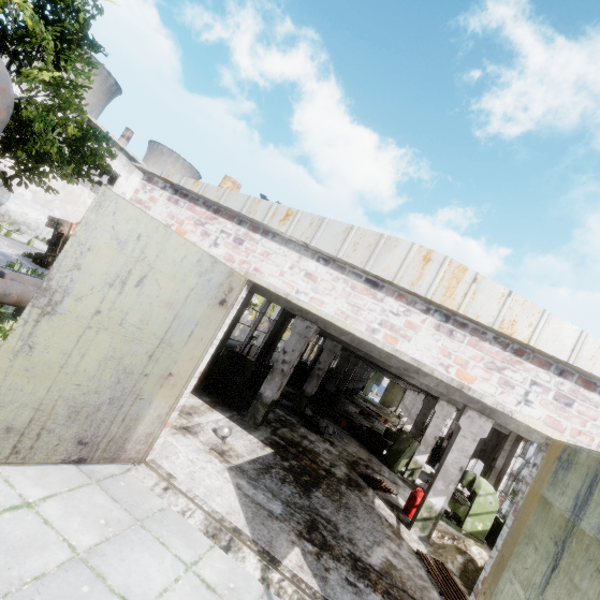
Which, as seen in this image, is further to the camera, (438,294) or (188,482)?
(188,482)

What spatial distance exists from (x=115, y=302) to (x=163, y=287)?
2.33ft

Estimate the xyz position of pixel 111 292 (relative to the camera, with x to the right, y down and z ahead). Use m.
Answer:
(-2.63, -0.10, 4.88)

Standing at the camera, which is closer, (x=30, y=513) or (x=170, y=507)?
(x=30, y=513)

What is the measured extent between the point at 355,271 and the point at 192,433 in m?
5.80

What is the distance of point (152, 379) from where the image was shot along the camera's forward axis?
581cm

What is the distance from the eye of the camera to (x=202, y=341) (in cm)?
628

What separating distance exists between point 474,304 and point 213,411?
8.42 metres

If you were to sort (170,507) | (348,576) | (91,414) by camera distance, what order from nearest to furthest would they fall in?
(91,414) → (170,507) → (348,576)

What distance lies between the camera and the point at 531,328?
16.2 ft

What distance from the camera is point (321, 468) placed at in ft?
35.5

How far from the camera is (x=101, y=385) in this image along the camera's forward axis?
5218 mm

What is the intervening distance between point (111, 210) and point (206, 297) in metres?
2.02

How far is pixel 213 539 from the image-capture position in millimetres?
5401

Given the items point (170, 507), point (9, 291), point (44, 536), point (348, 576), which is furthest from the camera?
point (9, 291)

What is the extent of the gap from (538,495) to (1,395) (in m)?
6.94

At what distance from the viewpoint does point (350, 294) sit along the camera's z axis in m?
6.01

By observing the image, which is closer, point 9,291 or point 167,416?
point 167,416

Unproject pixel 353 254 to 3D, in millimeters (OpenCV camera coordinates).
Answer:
(931, -771, 5899)

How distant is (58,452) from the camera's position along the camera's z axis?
509 cm

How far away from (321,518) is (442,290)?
5.87 m

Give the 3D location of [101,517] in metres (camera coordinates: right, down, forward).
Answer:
(-2.73, 3.00, 4.74)

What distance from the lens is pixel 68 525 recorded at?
436cm
